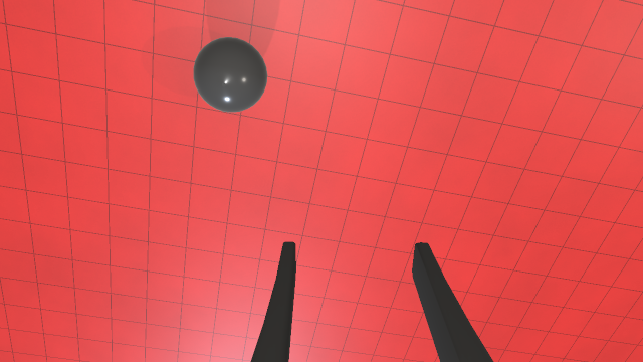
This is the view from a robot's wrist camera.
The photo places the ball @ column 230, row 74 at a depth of 217 millimeters.
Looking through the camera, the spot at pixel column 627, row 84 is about 261 millimeters away.
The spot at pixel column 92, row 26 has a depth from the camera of 243 millimeters.
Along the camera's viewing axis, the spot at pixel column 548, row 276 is 328 millimeters out.
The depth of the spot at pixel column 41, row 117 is 267 millimeters.
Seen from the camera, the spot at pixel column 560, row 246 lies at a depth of 316 millimeters.
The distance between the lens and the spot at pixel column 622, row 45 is 251 millimeters.
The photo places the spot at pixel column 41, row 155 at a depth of 279 millimeters.
